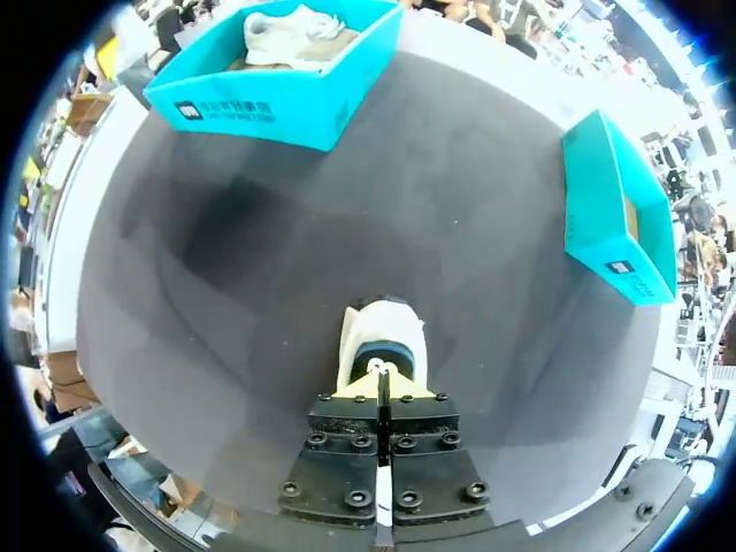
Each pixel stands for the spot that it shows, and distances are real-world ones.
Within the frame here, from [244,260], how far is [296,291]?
84mm

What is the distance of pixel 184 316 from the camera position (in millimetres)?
257

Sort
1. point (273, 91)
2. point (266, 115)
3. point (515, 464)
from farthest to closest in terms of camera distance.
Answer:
point (515, 464) > point (266, 115) > point (273, 91)

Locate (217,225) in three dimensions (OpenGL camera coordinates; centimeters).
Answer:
(-23.3, 8.0, -27.4)

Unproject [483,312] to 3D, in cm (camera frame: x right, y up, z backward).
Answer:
(13.4, -4.0, -30.7)

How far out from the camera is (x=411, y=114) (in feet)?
1.051

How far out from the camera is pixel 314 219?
291 mm

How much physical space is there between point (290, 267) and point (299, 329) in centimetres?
7.7

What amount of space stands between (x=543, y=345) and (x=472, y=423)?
165 millimetres

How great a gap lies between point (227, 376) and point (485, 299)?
14.52 inches

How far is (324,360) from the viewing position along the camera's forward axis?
10.95 inches

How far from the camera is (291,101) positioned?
0.203 m

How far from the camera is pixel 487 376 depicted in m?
0.301

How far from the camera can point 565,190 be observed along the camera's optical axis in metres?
0.347

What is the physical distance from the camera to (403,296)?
296 mm

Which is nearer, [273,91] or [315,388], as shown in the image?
[273,91]

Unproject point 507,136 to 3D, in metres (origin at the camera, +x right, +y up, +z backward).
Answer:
(0.224, 0.267, -0.340)

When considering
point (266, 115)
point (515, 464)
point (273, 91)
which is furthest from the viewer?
point (515, 464)

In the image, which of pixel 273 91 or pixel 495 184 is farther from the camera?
pixel 495 184

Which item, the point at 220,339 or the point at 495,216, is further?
the point at 495,216

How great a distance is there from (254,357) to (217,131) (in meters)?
0.370

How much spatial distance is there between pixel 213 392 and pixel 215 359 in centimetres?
5.3

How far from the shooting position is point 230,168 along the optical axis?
282 mm
